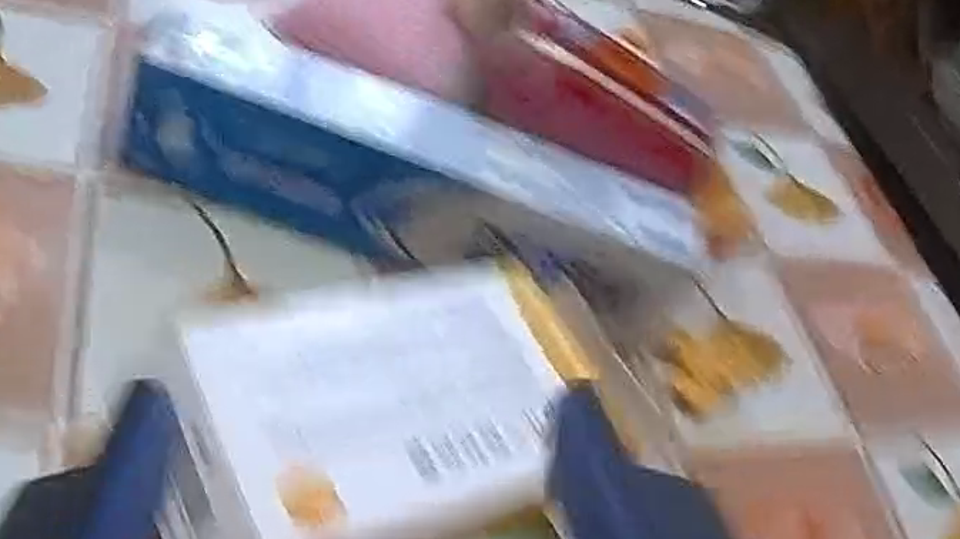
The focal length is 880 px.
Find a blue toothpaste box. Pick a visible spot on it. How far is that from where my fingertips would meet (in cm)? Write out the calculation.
Where the fingertips would meet: at (347, 423), depth ≈ 13.1 cm
Blue toothpaste box: at (258, 124), depth ≈ 27.2 cm
Ahead = object depth − fingertip depth = 27.2 − 13.1 = 14.1 cm
Right of the fingertips ≈ -2.8 cm
Down from the fingertips ≈ -5.6 cm
Straight-line distance = √(ahead² + right² + down²) = √(14.1² + (-2.8)² + (-5.6)²) = 15.4 cm
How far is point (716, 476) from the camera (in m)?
0.262
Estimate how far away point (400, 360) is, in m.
0.222
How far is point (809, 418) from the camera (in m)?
0.293
